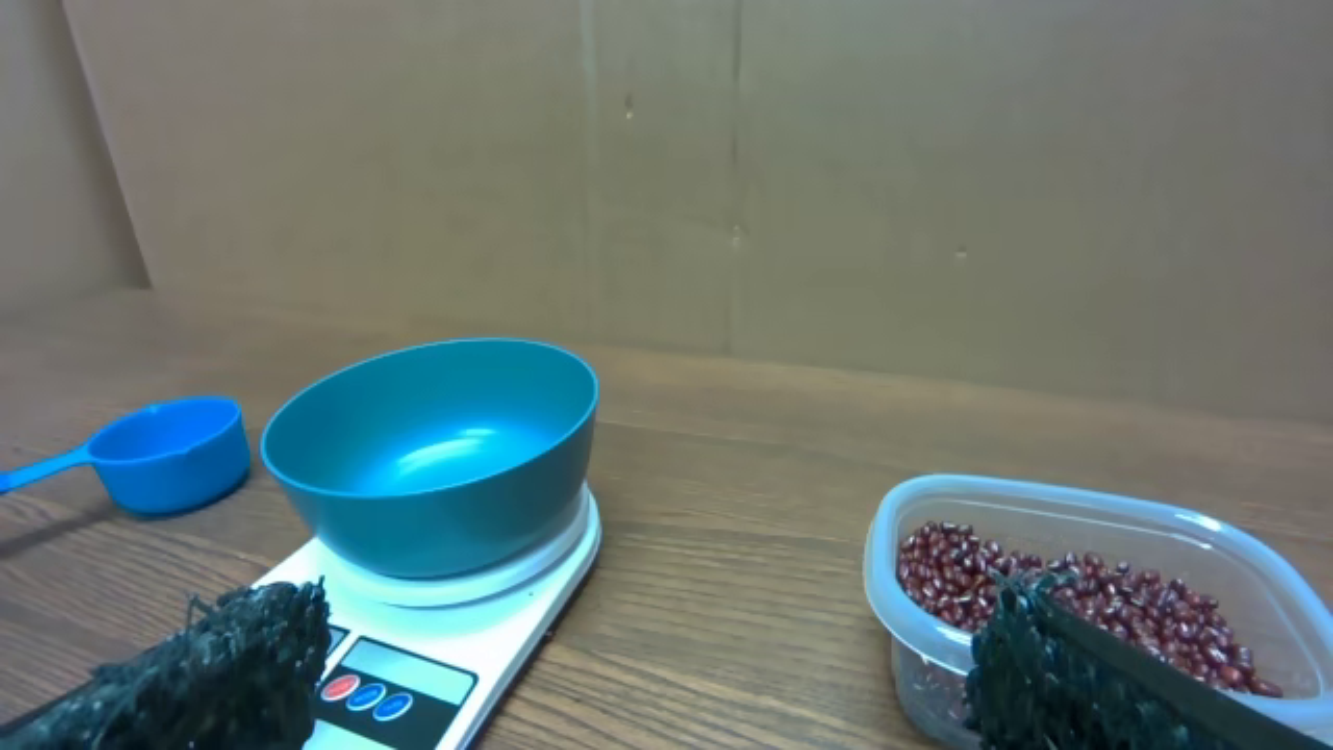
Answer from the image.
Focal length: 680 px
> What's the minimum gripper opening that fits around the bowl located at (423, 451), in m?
0.135 m.
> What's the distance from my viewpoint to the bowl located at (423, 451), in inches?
16.5 in.
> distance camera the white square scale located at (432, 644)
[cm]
30.8 cm.
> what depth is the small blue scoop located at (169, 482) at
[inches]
16.8 in.
